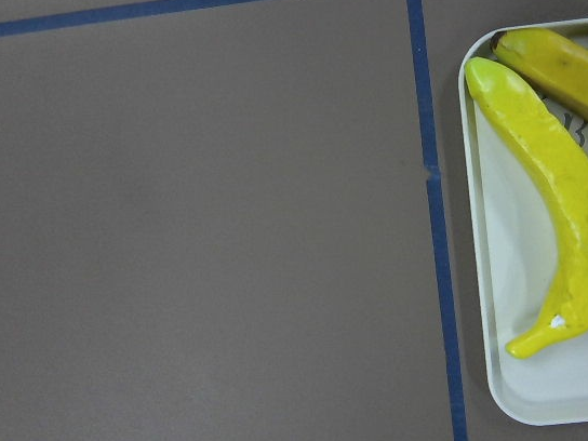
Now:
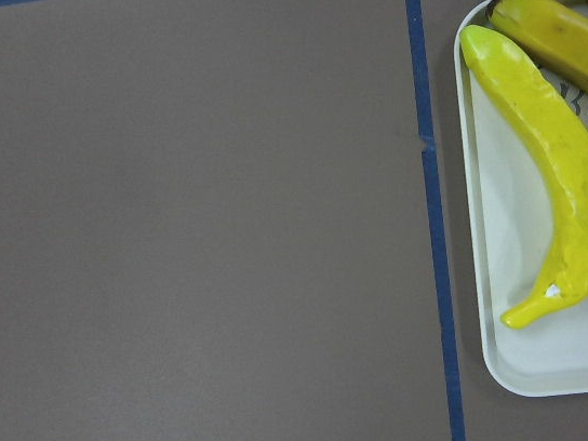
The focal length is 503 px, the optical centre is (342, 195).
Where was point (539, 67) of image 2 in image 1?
[543, 98]
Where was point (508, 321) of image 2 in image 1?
[513, 351]
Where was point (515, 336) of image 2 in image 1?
[519, 365]
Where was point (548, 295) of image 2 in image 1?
[553, 325]
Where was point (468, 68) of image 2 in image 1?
[472, 99]
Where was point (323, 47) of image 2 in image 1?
[328, 76]
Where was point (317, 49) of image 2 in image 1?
[322, 78]
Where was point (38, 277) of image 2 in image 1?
[44, 304]
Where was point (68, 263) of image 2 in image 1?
[74, 290]
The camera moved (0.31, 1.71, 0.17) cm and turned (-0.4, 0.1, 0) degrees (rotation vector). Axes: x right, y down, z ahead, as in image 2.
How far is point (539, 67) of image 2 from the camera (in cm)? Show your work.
In image 1: (543, 98)
Lens distortion: small
Without the rotation = (543, 98) rotated by (0.4, -0.1, 0) degrees = (542, 94)
Parallax in y = 94 - 67 = 27 px
Pixels from centre = 94 - 195 = -101 px
Depth = (focal length * move down - pixels from centre * move ahead) / parallax = (503 * 1.71 - (-101) * 0.17) / 27 = (860.13 - (-17.17)) / 27 = 877.3 / 27 = 32.5 cm
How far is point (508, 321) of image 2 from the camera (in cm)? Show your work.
In image 1: (513, 351)
Lens distortion: small
Without the rotation = (513, 351) rotated by (0.4, -0.1, 0) degrees = (512, 347)
Parallax in y = 347 - 321 = 26 px
Pixels from centre = 347 - 195 = 152 px
Depth = (focal length * move down - pixels from centre * move ahead) / parallax = (503 * 1.71 - 152 * 0.17) / 26 = (860.13 - 25.84) / 26 = 834.29 / 26 = 32.1 cm
